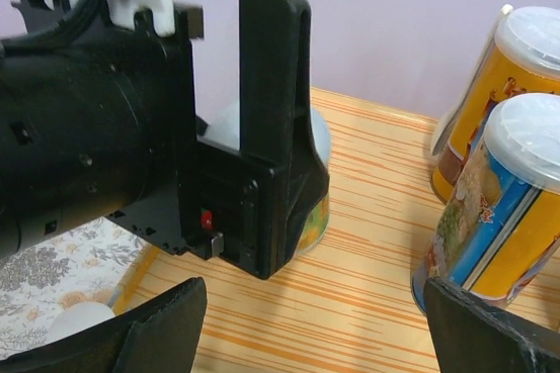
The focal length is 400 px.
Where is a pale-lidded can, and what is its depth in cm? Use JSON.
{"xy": [551, 159], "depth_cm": 16.8}
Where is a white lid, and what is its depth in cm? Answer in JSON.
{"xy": [551, 42], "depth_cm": 23.7}
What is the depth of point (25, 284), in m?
0.56
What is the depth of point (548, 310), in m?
0.28
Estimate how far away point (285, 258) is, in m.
0.17
